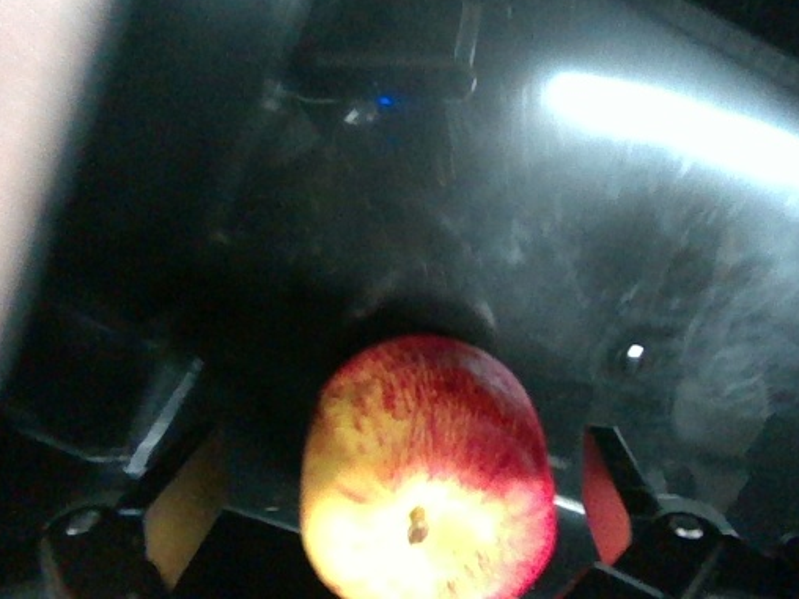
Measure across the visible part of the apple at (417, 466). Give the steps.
True size ≈ 6.4 cm
Opposite edges: (302, 466), (549, 466)
Apparent size = 549 - 302 = 247 px
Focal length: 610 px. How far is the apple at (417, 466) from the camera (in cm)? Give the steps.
Depth = focal length * true size / apparent size = 610 * 6.4 / 247 = 15.8 cm
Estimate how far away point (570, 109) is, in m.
0.192
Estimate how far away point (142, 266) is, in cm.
19.5
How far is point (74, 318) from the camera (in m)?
0.199
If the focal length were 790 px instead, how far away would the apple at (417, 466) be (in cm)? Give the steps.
Depth = focal length * true size / apparent size = 790 * 6.4 / 247 = 20.5 cm
